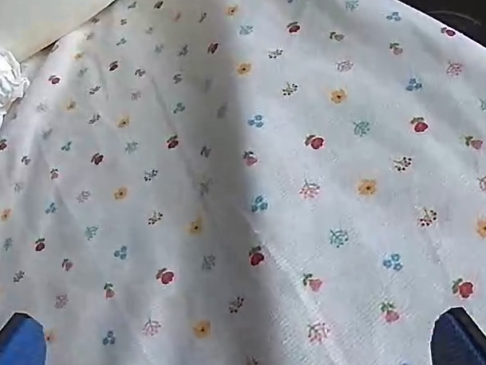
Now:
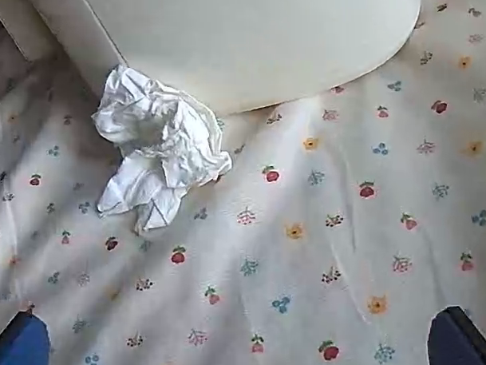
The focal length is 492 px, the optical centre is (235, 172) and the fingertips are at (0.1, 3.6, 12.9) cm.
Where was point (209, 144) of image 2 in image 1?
[12, 73]
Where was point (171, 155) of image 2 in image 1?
out of view
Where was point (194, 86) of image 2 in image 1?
out of view
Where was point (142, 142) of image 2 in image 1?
out of view
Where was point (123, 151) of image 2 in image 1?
out of view
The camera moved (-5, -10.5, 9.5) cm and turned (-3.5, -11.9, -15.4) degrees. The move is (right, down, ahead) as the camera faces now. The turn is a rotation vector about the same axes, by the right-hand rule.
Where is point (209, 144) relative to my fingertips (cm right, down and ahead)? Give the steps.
In image 1: (12, 73)
Lens distortion: too large to triangulate
Depth ≈ 23.4 cm
Right of the camera = (x − centre x) × depth ÷ focal length = (209 − 235) × 23.4 ÷ 492 = -1.2 cm
Down from the camera = (y − centre y) × depth ÷ focal length = (144 − 172) × 23.4 ÷ 492 = -1.3 cm
Offset = (right, down, depth) − fingertips = (-1.2, -1.3, 23.4) − (0.1, 3.6, 12.9) = (-1.3, -4.9, 10.5) cm
Between the fingers? no
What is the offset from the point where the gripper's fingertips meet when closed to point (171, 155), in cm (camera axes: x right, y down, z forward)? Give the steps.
In image 1: out of view, so can't triangulate
Depth ≈ 23.0 cm
Right of the camera = (x − centre x) × depth ÷ focal length = (171 − 235) × 23.0 ÷ 492 = -3.0 cm
Down from the camera = (y − centre y) × depth ÷ focal length = (155 − 172) × 23.0 ÷ 492 = -0.8 cm
Offset = (right, down, depth) − fingertips = (-3.0, -0.8, 23.0) − (0.1, 3.6, 12.9) = (-3.1, -4.4, 10.1) cm
Between the fingers? no
